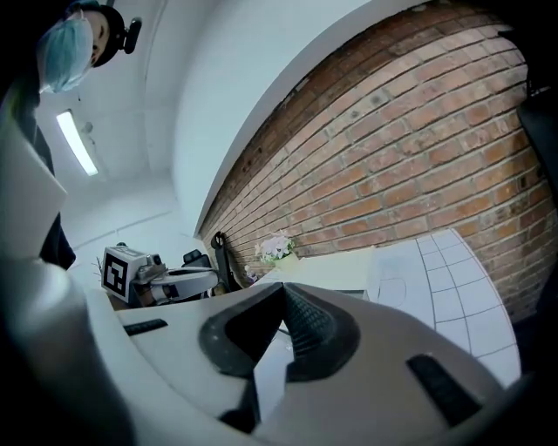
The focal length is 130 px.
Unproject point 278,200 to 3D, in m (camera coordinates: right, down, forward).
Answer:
(-0.012, -0.105, 0.690)

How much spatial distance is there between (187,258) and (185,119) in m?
2.200

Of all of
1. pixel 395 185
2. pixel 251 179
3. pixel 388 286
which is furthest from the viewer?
pixel 251 179

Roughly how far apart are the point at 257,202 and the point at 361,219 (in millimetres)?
591

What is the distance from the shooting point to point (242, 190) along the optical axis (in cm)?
88.7

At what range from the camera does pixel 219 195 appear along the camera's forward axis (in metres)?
1.197

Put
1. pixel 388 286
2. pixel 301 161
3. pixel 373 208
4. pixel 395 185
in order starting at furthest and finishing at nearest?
pixel 301 161 > pixel 373 208 > pixel 395 185 > pixel 388 286

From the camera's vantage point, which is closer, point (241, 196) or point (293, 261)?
point (293, 261)

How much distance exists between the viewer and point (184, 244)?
235.0 cm

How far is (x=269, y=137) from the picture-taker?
588 mm

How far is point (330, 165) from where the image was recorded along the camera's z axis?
45.3 cm

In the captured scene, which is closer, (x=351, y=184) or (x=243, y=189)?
(x=351, y=184)

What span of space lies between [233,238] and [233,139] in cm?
94.7

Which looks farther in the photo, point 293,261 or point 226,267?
point 226,267

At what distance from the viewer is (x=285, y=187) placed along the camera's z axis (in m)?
0.630

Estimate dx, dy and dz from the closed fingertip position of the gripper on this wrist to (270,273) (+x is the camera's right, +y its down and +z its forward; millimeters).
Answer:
(-48, 238, 580)

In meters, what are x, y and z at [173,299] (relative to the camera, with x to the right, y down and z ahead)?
(-0.165, 0.121, 0.150)

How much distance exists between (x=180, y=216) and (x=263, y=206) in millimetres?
2639

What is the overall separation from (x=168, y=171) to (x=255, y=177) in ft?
10.420

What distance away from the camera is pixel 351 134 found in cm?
36.4

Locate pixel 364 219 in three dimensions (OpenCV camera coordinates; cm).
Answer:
(29.9, -0.3, 43.0)

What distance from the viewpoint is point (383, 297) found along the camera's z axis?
0.729ft

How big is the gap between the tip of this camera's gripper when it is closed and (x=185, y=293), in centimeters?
15.6

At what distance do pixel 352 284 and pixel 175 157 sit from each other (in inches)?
101.70

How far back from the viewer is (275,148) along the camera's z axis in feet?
1.946

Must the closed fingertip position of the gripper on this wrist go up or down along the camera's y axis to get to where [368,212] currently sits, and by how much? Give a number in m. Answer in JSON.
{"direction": "up", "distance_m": 0.080}

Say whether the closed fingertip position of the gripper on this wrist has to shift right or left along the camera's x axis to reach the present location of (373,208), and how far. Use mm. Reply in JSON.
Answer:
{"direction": "right", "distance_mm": 324}
